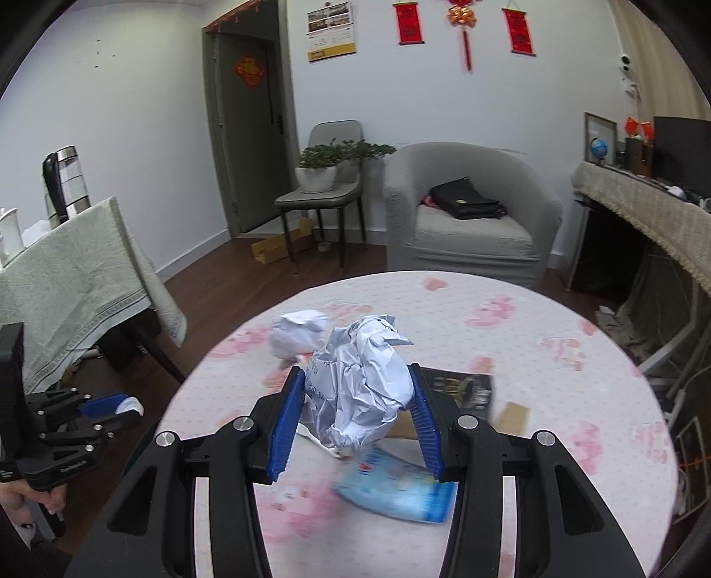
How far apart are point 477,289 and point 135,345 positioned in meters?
1.412

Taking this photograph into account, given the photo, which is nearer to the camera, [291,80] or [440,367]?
[440,367]

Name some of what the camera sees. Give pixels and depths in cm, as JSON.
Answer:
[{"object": "dark flat packet", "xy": [467, 389], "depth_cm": 18.2}, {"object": "crumpled white paper ball", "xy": [360, 387], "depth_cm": 10.1}]

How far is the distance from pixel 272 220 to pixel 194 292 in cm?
133.3

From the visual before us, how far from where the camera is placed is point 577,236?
1.036 meters

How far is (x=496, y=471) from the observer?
0.167ft

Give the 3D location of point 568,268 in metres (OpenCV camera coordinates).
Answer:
(1.185, -0.172, 1.167)

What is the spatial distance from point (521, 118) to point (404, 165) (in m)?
0.808

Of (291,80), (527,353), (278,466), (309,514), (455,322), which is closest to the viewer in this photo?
(278,466)

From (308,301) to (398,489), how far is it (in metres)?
0.248

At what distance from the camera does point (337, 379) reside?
0.340 feet

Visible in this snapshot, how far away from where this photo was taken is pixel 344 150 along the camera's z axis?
1.276 m

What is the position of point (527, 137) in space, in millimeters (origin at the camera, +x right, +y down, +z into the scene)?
(938, -878, 1062)

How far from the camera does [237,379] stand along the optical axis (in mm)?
235

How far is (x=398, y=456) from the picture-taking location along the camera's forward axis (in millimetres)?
146

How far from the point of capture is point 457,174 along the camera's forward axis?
1.240 meters

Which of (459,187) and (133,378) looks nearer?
(133,378)

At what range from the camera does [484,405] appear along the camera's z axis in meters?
0.169
